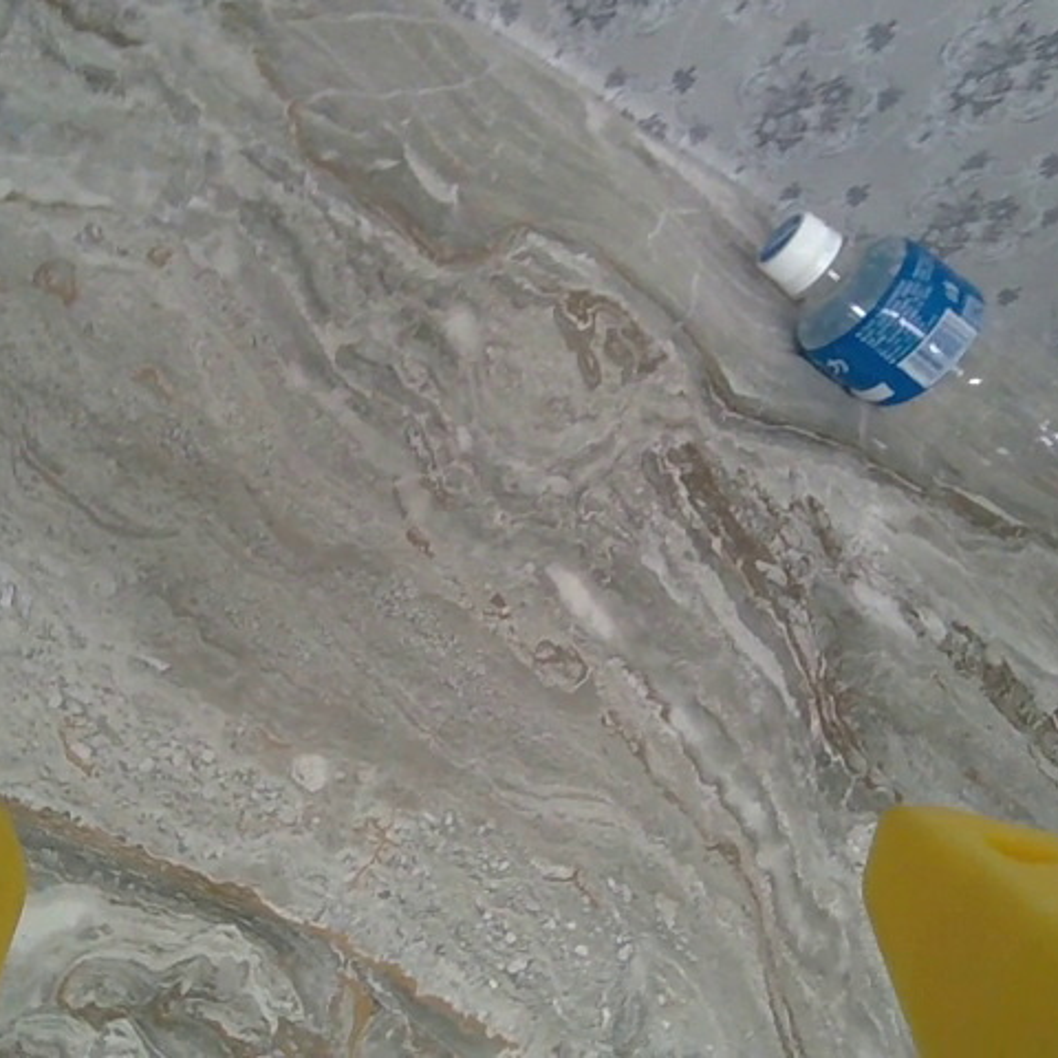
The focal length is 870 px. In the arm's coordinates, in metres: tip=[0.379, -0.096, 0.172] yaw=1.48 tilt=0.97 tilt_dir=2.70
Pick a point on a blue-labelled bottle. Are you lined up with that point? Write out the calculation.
Blue-labelled bottle: at (887, 325)
Where the gripper would land if lowered vertically: (177, 901)
Offset right in the picture ≈ 0.255 m
Offset up in the picture ≈ 0.225 m
Picture right, in the arm's axes = (cos(yaw), sin(yaw)) = (cos(1.48), sin(1.48)) = (0.091, 0.996)
Picture up, in the arm's axes = (-sin(yaw), cos(yaw)) = (-0.996, 0.091)
Move = offset right × picture right + offset up × picture up = 0.255 × (0.091, 0.996) + 0.225 × (-0.996, 0.091) = (-0.201, 0.274) m
New position = tip + move = (0.379, -0.096) + (-0.201, 0.274) = (0.178, 0.178) m
Distance to move = √((-0.201)² + 0.274²) = 0.340 m
Lined up (within 0.02 m)? 0.340 ≥ 0.02, so no
